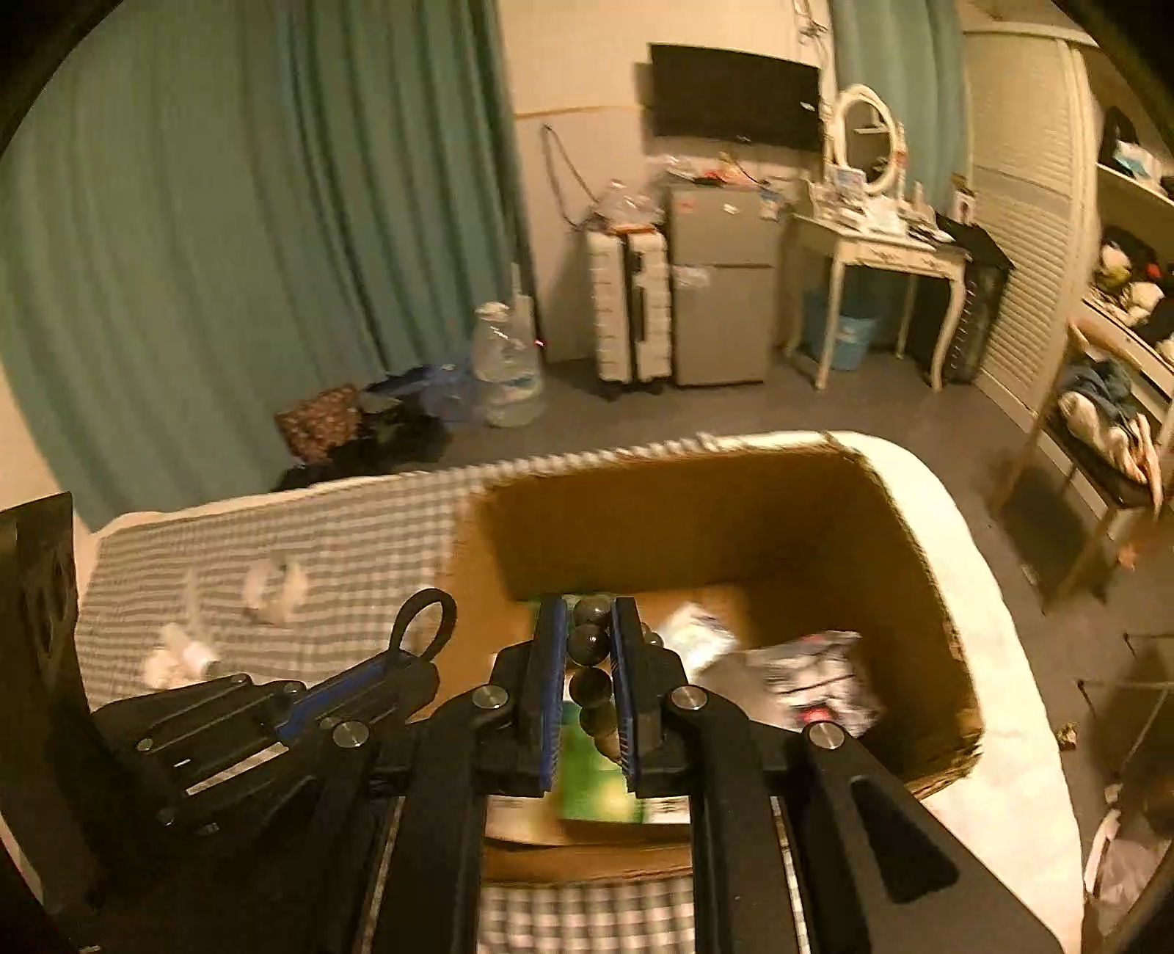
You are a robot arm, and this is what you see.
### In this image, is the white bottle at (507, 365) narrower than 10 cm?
No

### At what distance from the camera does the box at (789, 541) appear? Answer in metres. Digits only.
0.323

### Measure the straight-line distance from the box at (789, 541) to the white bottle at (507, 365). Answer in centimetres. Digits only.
130.5

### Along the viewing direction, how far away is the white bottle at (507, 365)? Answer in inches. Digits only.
57.9

